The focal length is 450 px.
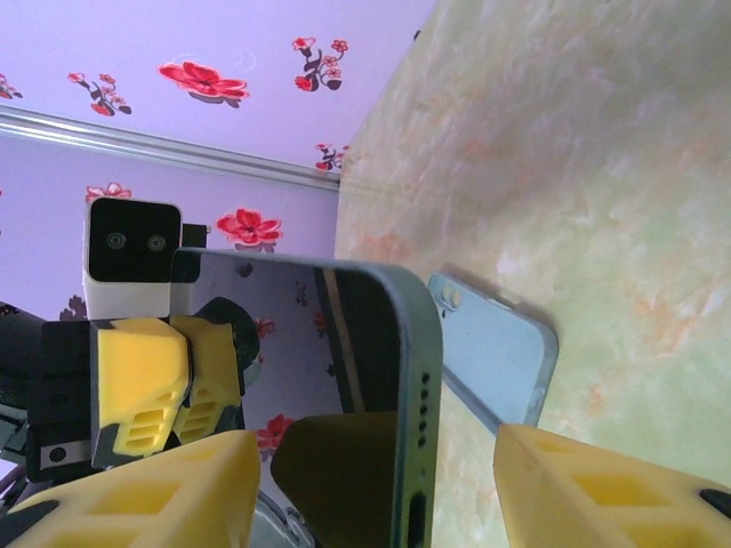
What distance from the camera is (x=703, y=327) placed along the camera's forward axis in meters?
0.17

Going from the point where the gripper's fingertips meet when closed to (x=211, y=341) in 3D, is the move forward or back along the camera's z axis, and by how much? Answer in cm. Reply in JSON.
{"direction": "forward", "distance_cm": 6.4}

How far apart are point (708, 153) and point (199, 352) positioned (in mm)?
207

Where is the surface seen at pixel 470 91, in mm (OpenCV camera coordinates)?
(84, -152, 369)

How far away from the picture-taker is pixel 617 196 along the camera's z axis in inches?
8.35

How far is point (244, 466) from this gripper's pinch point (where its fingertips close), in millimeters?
27

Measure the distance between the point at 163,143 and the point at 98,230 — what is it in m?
0.65

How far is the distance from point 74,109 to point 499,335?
75.8cm

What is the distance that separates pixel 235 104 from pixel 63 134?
31.5 centimetres

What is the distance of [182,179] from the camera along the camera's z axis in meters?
0.80

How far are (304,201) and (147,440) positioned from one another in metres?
0.73

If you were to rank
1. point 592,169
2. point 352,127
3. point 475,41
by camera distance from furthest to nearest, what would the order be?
point 352,127, point 475,41, point 592,169

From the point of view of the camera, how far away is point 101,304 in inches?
8.58

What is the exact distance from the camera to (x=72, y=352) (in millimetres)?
194

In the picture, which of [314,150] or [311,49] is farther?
[314,150]

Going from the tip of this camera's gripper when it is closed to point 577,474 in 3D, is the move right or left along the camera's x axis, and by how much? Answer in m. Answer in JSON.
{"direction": "right", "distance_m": 0.031}

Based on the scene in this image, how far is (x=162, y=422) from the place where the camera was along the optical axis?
0.540 ft

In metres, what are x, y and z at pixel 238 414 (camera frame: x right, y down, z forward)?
(-0.052, 0.056, 0.178)

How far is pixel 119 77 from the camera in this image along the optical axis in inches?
24.43

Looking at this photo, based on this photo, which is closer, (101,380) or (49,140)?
(101,380)

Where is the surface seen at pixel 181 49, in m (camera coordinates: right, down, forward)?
(-0.238, -0.286, 0.559)

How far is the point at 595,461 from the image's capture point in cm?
7.2

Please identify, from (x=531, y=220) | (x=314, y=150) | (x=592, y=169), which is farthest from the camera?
(x=314, y=150)

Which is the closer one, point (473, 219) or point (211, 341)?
point (211, 341)

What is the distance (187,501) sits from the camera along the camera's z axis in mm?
63

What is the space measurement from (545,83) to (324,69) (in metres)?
0.38

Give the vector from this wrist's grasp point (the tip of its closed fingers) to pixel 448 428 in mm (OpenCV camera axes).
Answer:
(58, 79, 239)
